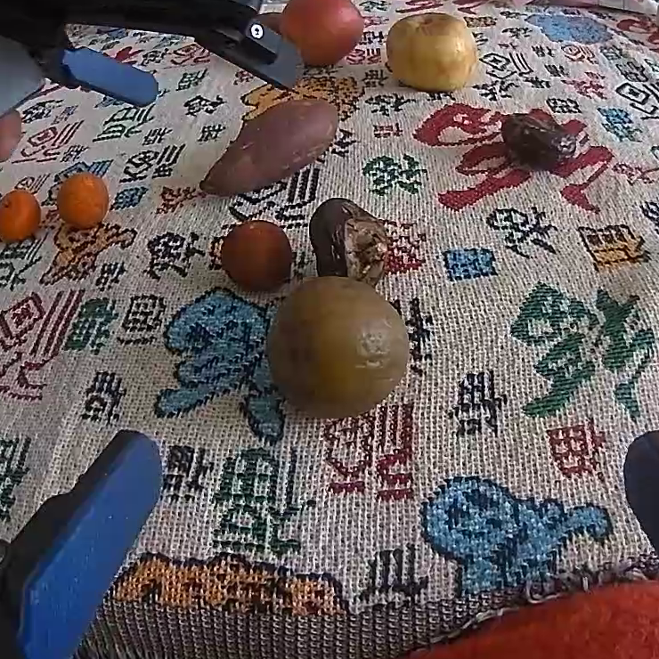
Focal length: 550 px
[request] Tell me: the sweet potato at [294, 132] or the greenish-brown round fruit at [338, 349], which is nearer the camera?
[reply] the greenish-brown round fruit
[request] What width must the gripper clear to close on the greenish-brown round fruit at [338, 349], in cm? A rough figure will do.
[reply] 5 centimetres
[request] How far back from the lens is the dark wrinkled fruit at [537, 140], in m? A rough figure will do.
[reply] 0.29 metres
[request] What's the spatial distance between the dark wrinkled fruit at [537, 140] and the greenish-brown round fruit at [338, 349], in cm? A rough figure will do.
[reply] 19 centimetres
